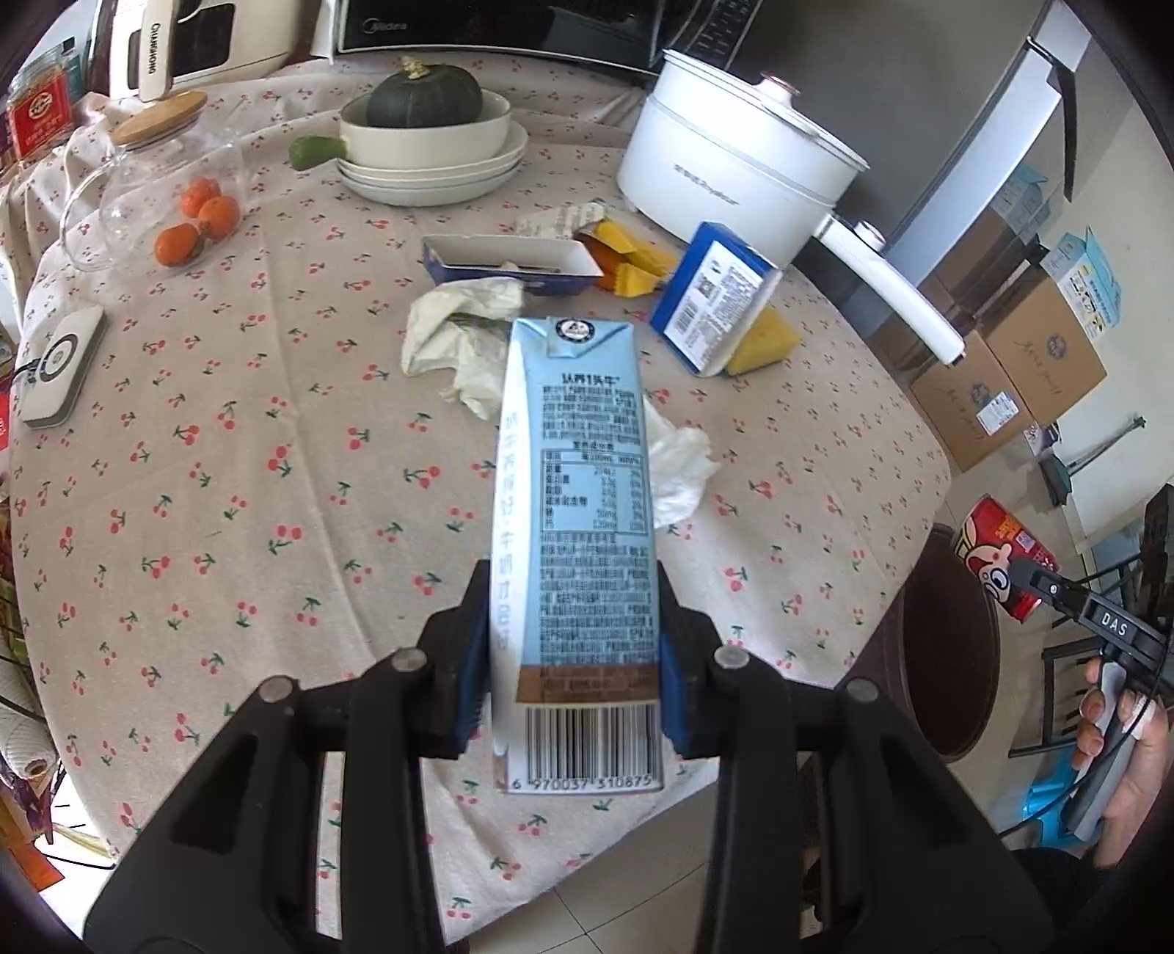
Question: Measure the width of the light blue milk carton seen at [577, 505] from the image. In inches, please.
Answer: 1.5 in.

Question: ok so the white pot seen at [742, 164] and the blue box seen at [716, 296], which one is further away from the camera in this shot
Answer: The white pot.

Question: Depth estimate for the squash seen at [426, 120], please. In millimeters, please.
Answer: 269 mm.

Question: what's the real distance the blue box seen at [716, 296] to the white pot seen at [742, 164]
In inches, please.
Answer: 6.5 in.

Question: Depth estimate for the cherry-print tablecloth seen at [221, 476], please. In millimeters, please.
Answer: 181 mm.

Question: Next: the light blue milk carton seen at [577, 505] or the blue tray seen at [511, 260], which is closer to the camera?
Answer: The light blue milk carton.

